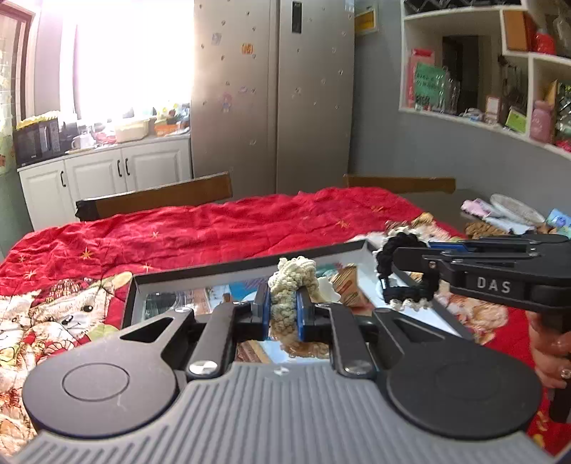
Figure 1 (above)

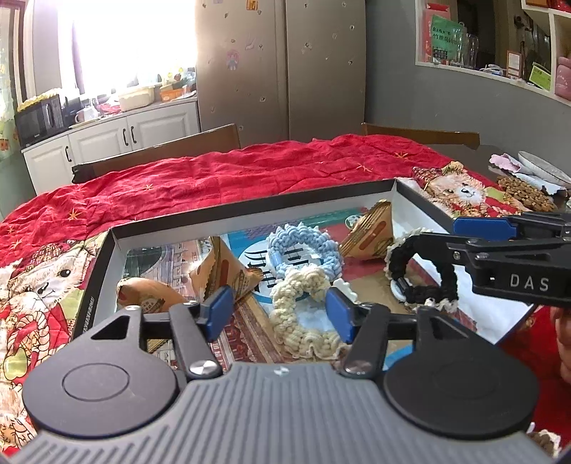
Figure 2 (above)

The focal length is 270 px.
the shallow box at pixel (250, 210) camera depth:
10.3 inches
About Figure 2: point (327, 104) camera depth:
51.7 inches
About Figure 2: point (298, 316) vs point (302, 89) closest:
point (298, 316)
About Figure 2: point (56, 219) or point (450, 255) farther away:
point (56, 219)
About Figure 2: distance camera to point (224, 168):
16.9 inches
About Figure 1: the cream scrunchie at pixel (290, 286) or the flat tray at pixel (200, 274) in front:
the cream scrunchie
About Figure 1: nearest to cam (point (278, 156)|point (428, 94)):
point (428, 94)
